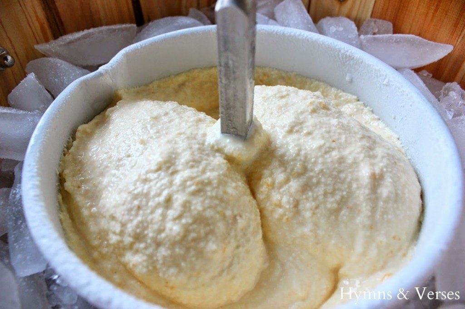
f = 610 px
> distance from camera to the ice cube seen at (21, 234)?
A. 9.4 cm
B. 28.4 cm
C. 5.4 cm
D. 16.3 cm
B
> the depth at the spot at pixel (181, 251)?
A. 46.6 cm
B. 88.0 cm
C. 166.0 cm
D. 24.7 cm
D
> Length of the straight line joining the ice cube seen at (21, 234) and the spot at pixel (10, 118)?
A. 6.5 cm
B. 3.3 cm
A
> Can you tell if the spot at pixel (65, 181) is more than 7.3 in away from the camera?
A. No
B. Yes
B
